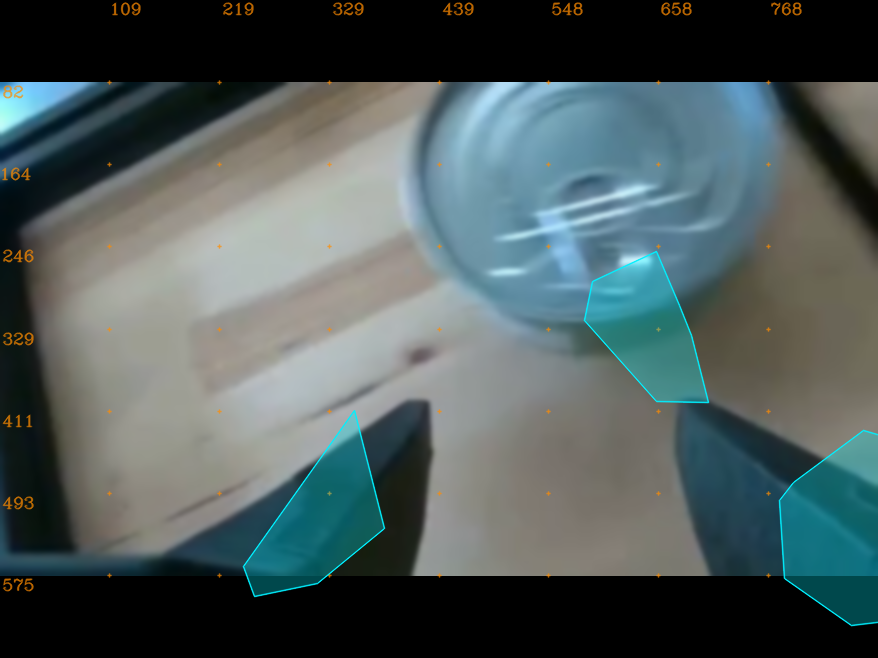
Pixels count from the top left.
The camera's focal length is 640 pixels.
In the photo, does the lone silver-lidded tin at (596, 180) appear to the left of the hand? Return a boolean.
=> false
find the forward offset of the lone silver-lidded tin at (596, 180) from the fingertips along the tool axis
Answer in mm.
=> about 58 mm
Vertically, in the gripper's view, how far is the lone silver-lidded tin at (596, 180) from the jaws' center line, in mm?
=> 35 mm up
